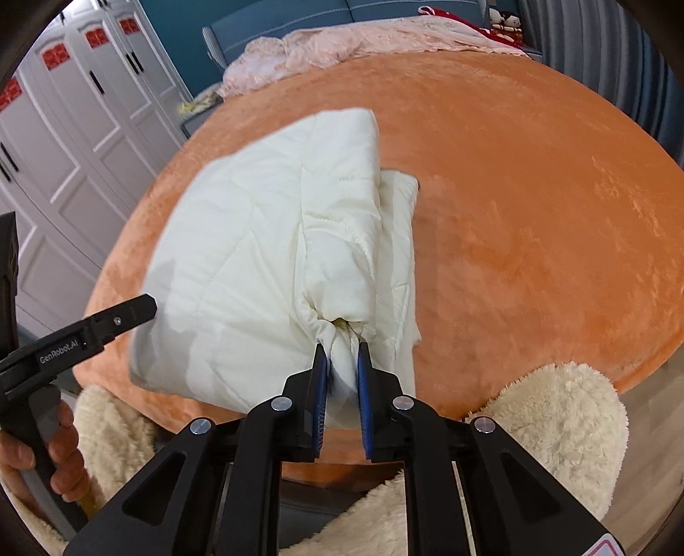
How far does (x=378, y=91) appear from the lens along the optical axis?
1.884ft

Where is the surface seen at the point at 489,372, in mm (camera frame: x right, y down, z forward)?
(120, 70, 187)

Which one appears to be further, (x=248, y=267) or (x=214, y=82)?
(x=214, y=82)

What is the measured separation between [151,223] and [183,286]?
0.52 metres

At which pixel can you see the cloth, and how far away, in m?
[256,256], 0.150 m

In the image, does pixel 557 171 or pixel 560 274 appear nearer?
pixel 560 274

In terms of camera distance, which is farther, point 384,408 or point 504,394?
point 504,394

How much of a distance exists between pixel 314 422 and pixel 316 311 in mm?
58

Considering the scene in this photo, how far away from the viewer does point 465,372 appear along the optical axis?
19.5cm

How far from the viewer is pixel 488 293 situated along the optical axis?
0.21 metres

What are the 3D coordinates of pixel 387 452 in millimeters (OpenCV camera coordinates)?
(12, 46, 64)

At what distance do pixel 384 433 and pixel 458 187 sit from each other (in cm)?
31.2

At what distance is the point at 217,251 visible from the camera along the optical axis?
161 mm

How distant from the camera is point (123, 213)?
40.92 inches

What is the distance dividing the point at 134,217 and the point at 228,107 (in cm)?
81.7

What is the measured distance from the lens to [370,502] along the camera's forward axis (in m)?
0.15

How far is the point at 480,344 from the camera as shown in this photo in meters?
0.20

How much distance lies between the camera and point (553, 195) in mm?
251
